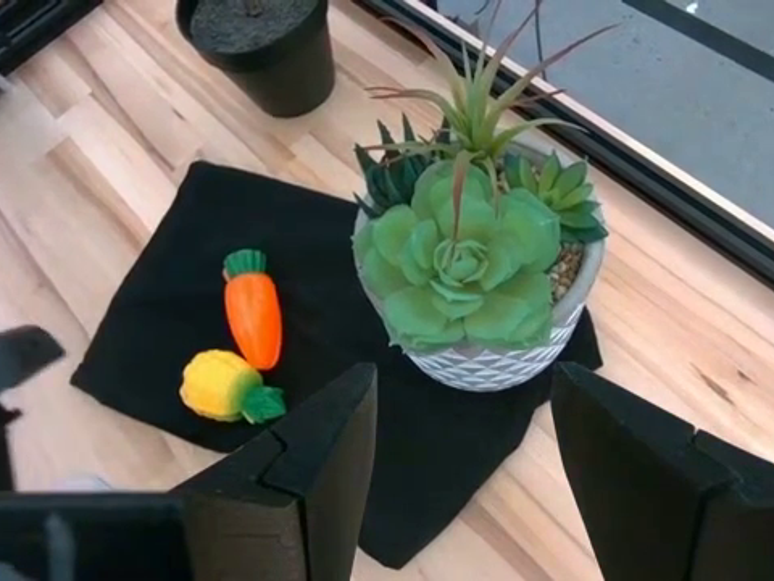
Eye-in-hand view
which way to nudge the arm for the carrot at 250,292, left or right Left.
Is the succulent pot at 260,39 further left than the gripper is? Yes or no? Yes.
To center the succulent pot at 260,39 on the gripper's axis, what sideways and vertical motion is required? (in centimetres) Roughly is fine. Left 14 centimetres, then up 10 centimetres.
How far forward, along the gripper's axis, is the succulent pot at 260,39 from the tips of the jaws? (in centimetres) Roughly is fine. 36 centimetres.
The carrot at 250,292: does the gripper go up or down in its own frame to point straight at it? Down.
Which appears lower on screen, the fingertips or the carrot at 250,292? The fingertips.
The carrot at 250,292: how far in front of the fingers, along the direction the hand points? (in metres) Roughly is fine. 0.27 metres.
